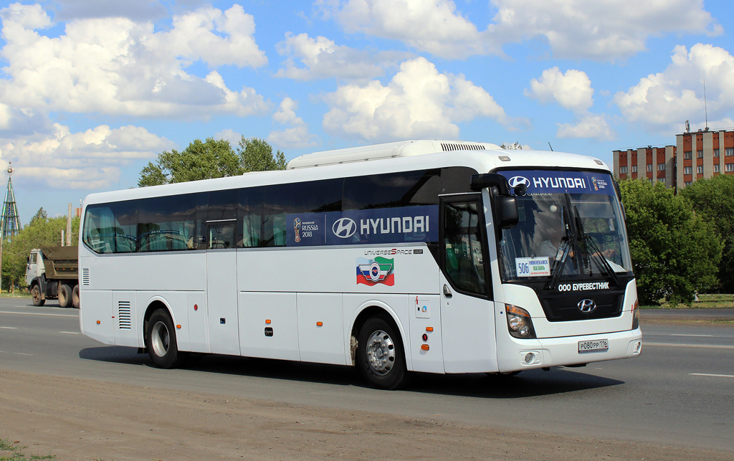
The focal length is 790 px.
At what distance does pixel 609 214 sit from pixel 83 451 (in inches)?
272

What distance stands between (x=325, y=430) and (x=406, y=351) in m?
2.75

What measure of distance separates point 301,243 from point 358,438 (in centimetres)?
479

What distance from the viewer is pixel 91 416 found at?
877 centimetres

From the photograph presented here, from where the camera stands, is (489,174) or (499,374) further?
(499,374)

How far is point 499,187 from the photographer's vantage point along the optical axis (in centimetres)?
934

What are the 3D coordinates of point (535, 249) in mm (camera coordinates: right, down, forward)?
(2039, 234, 9508)

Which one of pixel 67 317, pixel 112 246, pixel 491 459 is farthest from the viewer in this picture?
pixel 67 317

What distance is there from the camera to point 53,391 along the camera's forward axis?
35.8ft

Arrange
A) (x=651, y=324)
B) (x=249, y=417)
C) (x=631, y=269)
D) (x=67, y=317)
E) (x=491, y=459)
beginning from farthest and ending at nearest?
(x=67, y=317) → (x=651, y=324) → (x=631, y=269) → (x=249, y=417) → (x=491, y=459)

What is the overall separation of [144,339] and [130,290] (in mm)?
965

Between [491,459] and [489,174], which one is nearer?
[491,459]

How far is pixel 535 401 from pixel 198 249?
6.54m

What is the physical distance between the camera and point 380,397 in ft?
33.2

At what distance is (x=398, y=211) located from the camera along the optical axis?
1052 cm

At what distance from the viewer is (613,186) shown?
1056 cm

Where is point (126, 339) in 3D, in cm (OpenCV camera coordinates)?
(-459, 208, 1502)

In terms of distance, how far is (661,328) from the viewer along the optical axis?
20672 mm

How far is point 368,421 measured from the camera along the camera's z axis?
8.23 meters

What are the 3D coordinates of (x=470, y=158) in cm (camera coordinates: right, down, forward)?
(130, -91, 986)

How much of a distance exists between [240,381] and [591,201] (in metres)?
5.98

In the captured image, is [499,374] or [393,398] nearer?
[393,398]

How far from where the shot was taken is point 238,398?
1027cm
